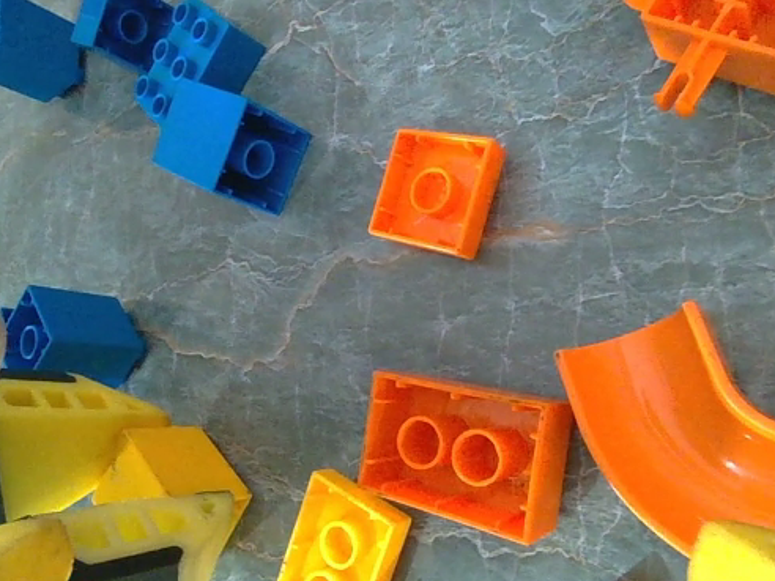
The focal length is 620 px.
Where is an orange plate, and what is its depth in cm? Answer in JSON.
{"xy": [441, 178], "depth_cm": 17.5}
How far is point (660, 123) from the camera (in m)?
0.150
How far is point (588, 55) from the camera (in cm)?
16.3
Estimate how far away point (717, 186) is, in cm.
14.1
